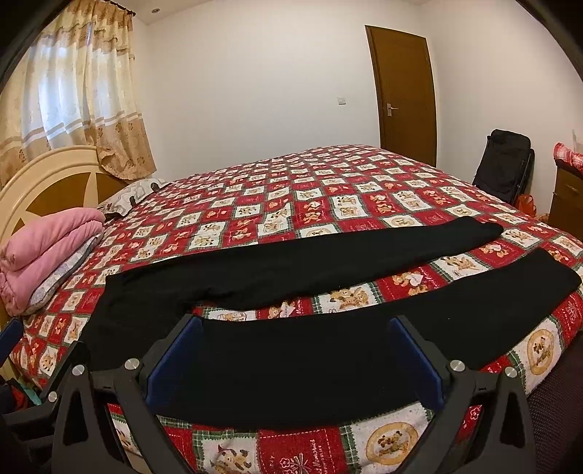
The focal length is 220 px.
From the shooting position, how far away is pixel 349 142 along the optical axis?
89.46 inches

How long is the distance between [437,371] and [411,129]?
9.670 ft

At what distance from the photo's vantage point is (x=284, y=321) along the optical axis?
0.905 ft

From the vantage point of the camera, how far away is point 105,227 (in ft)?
2.691

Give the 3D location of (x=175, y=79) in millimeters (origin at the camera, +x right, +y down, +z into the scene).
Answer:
(-1221, -1770, 1554)

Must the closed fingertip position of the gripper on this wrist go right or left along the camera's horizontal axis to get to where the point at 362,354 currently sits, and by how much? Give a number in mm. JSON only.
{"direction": "right", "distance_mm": 73}

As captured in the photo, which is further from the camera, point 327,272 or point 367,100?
point 367,100

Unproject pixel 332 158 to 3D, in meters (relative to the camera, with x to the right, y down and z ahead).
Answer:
(0.213, -0.512, 1.162)

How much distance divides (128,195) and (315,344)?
127.7 centimetres

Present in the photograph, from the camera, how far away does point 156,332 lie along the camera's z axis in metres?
0.275

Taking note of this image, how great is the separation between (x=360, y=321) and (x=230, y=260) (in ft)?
0.889

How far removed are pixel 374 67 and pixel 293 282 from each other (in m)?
2.749

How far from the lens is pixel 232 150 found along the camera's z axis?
2095 mm

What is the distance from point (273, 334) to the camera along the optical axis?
26.3 centimetres

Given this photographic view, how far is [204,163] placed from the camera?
2.096m

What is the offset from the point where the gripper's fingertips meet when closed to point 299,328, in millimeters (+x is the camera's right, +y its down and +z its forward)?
(6, 59, 135)

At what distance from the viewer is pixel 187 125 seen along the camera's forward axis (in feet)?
6.071

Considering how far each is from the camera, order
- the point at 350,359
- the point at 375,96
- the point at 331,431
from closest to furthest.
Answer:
the point at 331,431 < the point at 350,359 < the point at 375,96

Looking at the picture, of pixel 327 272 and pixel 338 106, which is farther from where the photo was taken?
pixel 338 106

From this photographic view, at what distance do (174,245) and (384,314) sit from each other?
0.518 metres

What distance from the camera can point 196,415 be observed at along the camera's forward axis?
0.184 metres

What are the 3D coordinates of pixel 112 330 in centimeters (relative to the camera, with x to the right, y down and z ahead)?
(-31.4, 13.8, 27.3)

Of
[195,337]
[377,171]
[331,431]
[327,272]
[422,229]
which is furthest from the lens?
[377,171]

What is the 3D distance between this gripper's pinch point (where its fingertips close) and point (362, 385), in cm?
13.3

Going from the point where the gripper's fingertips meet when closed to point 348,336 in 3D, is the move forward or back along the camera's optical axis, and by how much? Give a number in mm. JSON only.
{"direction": "forward", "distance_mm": 112}

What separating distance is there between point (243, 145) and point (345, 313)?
2243mm
